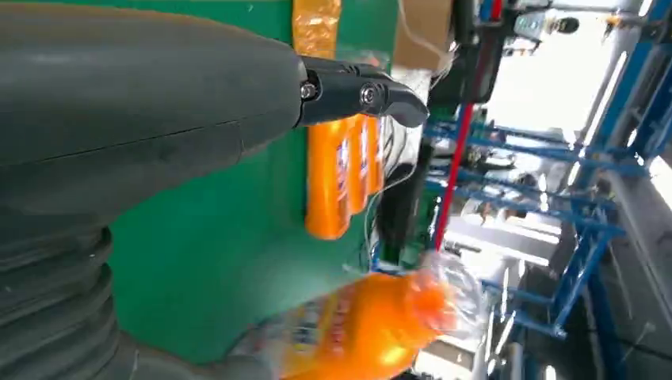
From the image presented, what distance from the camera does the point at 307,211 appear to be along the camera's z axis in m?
0.583

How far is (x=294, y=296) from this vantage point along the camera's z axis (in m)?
0.663

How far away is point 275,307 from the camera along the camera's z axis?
1.979 ft
